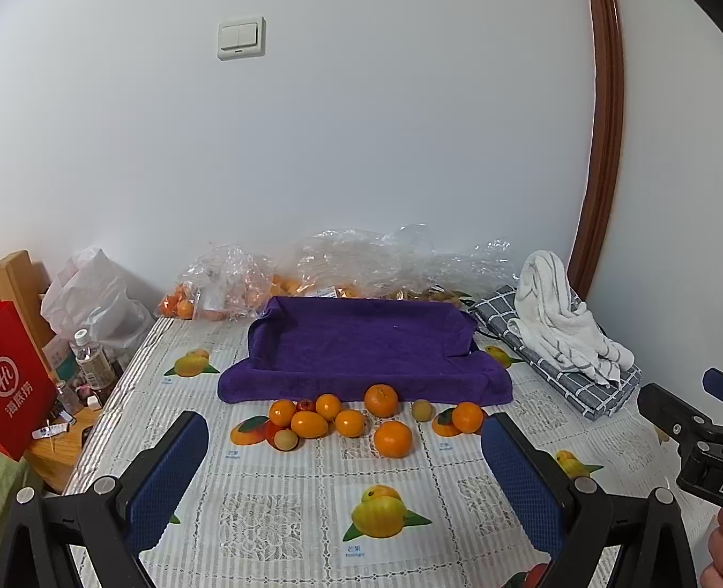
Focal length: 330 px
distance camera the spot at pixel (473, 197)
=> 648 mm
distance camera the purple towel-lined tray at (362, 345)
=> 515 mm
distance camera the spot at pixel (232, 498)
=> 266 mm
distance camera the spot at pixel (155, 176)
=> 549 mm
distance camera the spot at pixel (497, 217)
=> 674 mm
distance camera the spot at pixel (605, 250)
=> 652 mm
